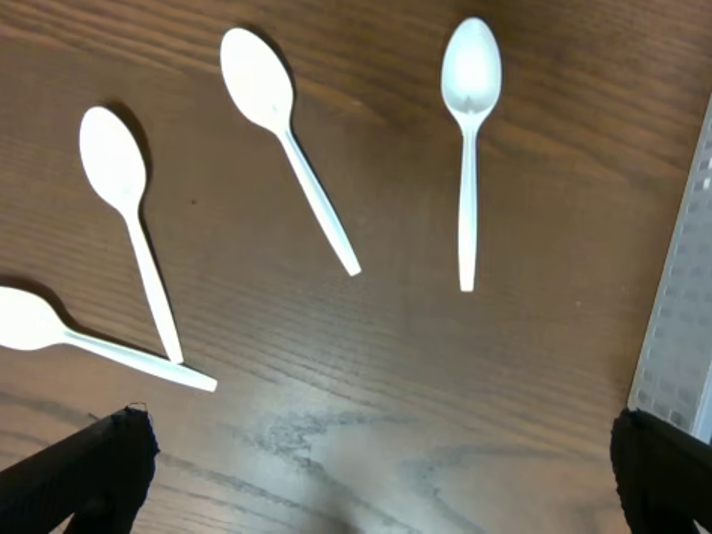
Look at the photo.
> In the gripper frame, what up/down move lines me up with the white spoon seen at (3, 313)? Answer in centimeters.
9.3 down
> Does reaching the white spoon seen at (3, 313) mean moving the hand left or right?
left
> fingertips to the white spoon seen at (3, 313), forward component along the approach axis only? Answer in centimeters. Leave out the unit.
19.4
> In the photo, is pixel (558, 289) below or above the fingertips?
above
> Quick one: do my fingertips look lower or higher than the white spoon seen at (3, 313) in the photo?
lower
